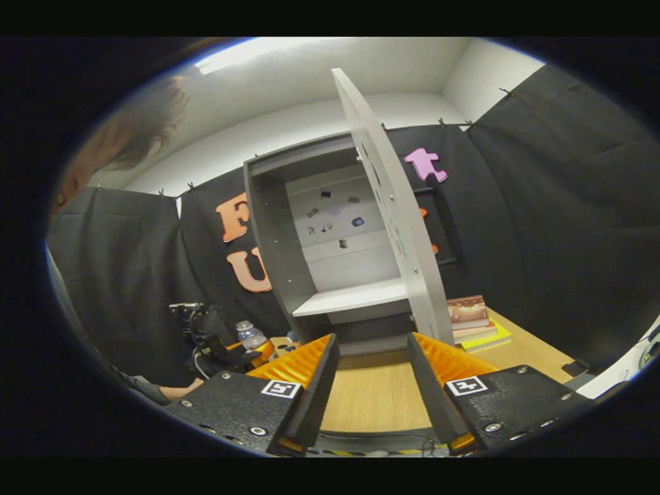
How far is the point at 355,276 away from the point at 300,353 (cm)? Leave out the unit.
84.7
Determine the additional camera distance of the point at 487,254 over the point at 300,353. I need it in cm. Leave out the unit.
89.9
What's the distance from my viewpoint to the point at 256,238 (cm)? Leave out the unit.
66.1
